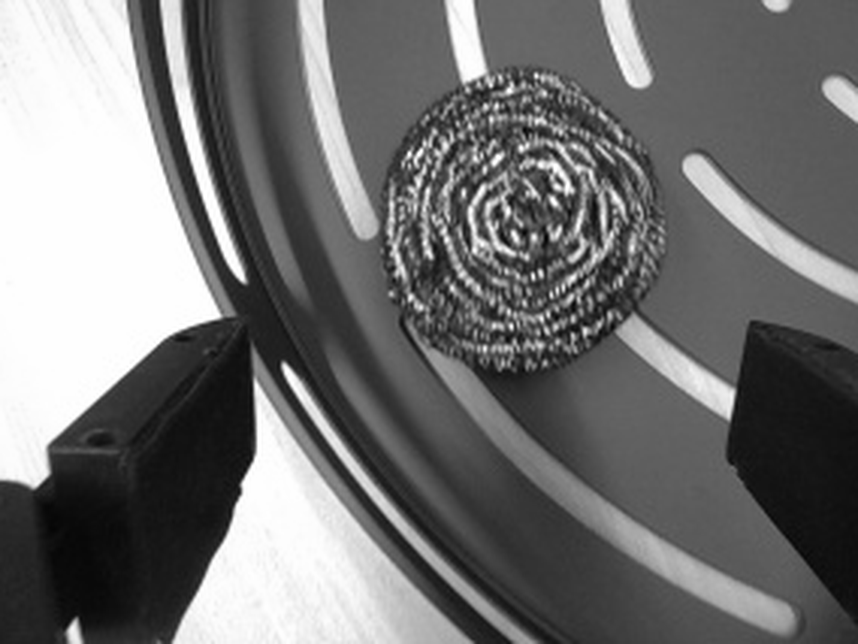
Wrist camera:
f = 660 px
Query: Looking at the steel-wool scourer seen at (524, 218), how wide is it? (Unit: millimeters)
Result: 59
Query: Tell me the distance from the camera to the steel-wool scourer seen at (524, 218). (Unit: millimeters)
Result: 131
